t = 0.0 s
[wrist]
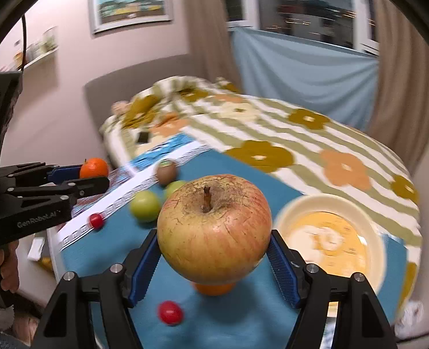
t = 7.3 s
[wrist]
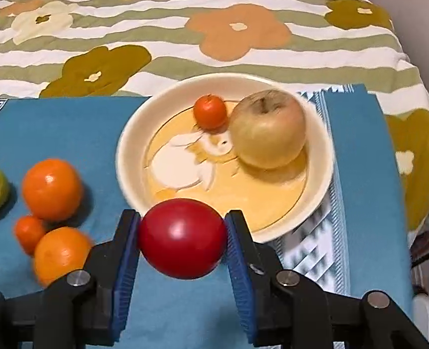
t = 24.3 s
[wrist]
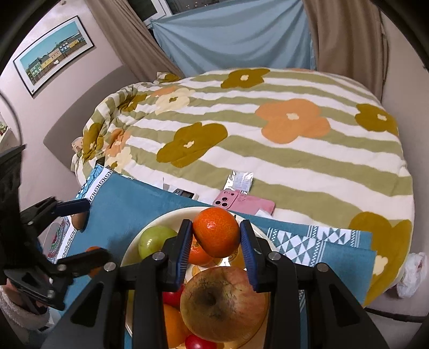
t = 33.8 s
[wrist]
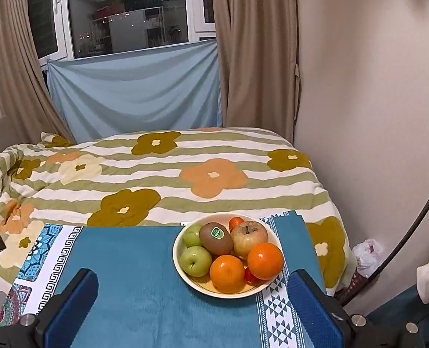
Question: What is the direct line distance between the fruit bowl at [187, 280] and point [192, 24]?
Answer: 157.4 cm

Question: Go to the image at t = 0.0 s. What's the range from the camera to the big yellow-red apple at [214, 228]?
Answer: 7.8 cm

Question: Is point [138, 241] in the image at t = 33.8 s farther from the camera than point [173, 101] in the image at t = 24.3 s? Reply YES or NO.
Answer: NO

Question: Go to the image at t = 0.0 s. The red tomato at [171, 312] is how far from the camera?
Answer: 15.1 cm

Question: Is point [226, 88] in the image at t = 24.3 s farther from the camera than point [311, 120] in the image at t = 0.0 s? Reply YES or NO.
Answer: NO

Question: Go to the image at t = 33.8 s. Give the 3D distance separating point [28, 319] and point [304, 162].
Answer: 113.5 cm

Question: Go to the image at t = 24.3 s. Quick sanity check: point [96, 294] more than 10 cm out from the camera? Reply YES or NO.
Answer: NO

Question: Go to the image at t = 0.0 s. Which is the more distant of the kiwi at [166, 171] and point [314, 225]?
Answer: The kiwi at [166, 171]

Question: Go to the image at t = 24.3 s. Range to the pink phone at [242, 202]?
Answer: 40.6 cm

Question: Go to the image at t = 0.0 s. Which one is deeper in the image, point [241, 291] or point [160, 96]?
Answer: Point [160, 96]

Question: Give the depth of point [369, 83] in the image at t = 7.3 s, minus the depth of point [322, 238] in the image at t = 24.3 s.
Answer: 45.3 cm

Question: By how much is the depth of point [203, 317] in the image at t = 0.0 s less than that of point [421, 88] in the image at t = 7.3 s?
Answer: 39.6 cm

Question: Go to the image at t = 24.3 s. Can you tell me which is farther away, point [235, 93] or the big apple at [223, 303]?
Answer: Point [235, 93]

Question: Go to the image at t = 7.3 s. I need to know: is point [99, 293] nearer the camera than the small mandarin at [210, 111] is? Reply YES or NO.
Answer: YES

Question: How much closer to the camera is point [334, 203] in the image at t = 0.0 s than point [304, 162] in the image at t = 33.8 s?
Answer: 80.2 cm

